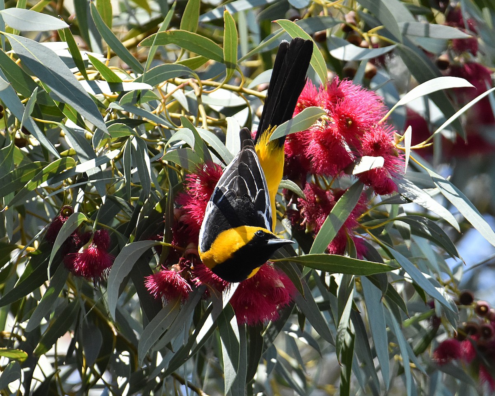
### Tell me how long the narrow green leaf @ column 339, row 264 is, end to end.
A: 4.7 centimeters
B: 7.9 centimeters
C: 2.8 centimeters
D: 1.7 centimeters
B

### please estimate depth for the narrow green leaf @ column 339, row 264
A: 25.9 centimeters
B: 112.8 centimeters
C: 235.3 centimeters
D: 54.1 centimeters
D

